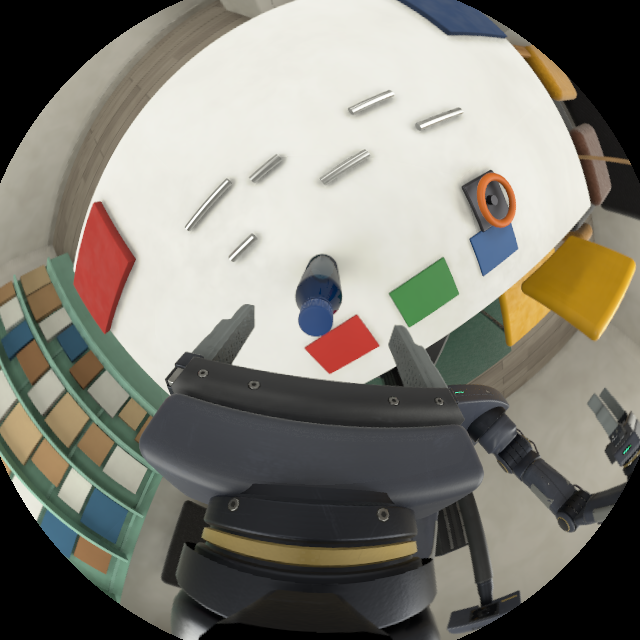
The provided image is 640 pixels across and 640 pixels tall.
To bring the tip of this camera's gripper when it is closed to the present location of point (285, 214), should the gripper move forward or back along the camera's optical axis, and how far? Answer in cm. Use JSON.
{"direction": "forward", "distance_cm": 15.1}

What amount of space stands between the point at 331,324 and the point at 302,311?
27 mm

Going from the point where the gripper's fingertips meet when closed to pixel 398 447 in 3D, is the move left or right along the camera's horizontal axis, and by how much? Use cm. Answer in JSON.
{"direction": "right", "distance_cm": 2.0}

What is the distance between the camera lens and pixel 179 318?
41.4 cm

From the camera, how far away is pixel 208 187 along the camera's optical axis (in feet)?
0.95

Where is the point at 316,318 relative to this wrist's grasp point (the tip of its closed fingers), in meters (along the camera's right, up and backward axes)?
(-0.006, 0.006, -0.011)

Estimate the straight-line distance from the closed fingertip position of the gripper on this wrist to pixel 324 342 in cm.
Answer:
25.8

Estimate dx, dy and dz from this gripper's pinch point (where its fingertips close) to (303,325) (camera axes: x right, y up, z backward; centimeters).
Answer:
(-1.7, 0.0, -1.4)

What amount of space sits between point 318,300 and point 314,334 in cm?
3.0

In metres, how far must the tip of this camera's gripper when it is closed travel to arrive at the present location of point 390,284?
0.24

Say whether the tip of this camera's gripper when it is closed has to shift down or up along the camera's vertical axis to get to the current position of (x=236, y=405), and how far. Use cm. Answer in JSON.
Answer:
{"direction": "down", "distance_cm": 2.3}

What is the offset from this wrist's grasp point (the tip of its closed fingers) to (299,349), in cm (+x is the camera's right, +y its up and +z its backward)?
(-4.6, -5.7, -27.1)

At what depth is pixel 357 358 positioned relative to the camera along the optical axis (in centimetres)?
43.3

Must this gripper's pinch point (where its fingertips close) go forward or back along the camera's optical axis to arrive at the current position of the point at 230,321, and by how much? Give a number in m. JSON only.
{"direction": "back", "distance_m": 0.035}

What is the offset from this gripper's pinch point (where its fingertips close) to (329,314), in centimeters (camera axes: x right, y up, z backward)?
(0.5, 0.9, -0.9)

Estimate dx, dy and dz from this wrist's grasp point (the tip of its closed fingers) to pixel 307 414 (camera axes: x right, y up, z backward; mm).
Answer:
(-7, -25, 103)

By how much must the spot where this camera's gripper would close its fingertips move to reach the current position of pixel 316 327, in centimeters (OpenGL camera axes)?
(-0.6, -0.2, -1.5)

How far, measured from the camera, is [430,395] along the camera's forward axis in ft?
0.24

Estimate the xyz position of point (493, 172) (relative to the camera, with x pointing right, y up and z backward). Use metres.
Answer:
(0.334, 0.284, -0.231)

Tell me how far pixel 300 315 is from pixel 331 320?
2.6 cm
